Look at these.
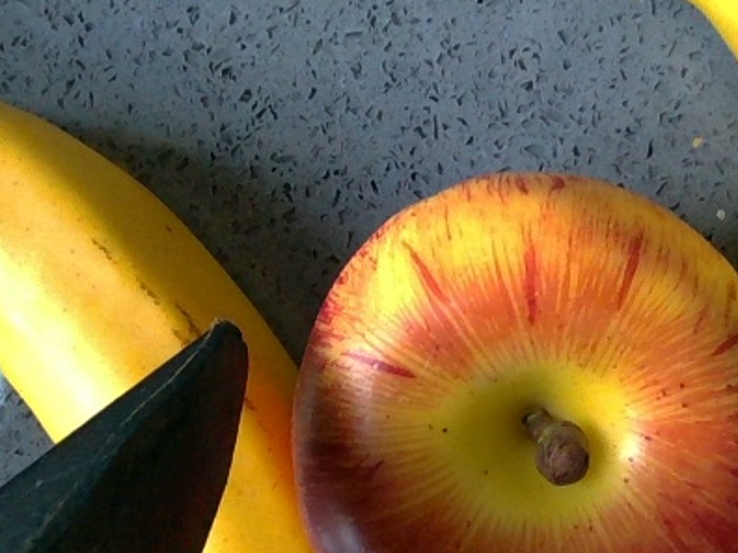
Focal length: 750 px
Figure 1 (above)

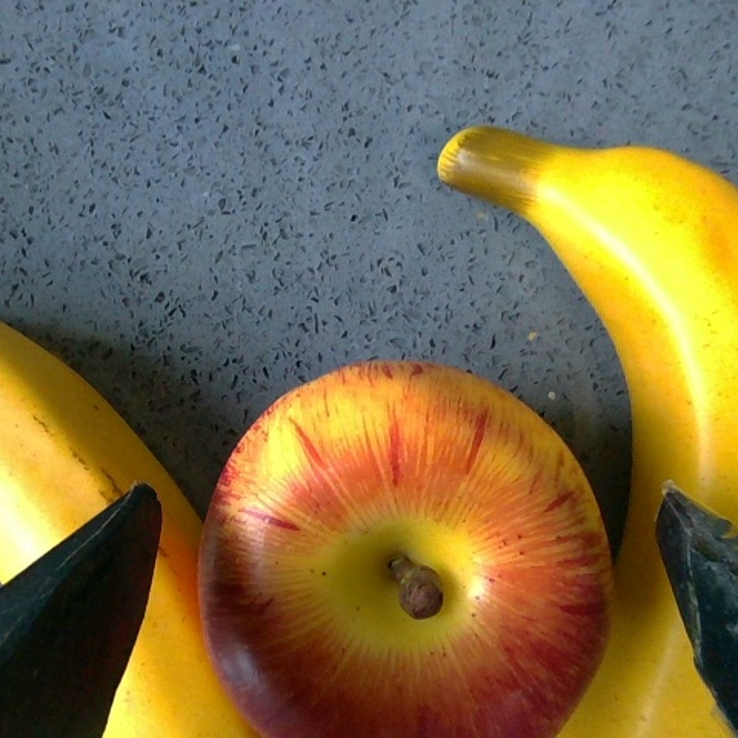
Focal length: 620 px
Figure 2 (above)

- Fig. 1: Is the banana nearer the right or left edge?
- left
